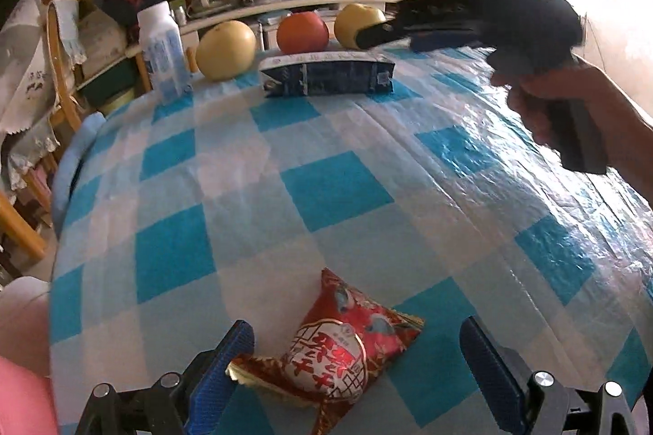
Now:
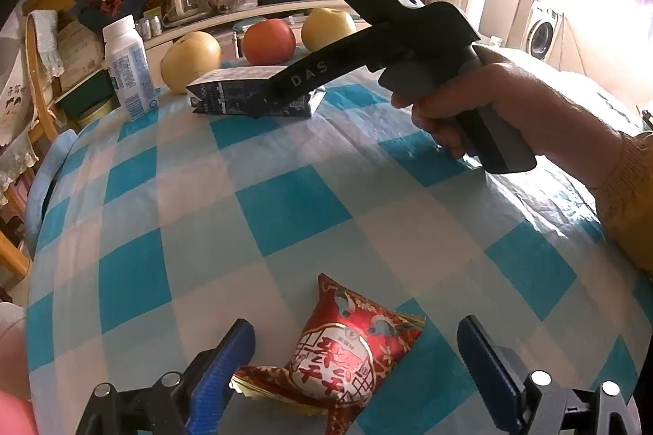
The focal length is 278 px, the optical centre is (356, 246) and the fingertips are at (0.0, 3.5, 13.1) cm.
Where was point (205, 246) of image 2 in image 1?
[251, 221]
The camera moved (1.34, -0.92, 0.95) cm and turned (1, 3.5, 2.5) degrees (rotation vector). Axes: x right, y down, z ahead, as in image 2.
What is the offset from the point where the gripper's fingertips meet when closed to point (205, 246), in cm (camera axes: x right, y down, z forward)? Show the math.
In image 1: (251, 221)
Lens distortion: too large to triangulate
Depth ≈ 14.0 cm
Right of the camera ≈ -8.4 cm
Down from the camera ≈ 0.0 cm
From the fingertips = (right, down, depth) − fingertips = (-8.4, 0.0, 14.0) − (0.0, 3.5, 13.1) = (-8.4, -3.5, 0.9) cm
Between the fingers? no
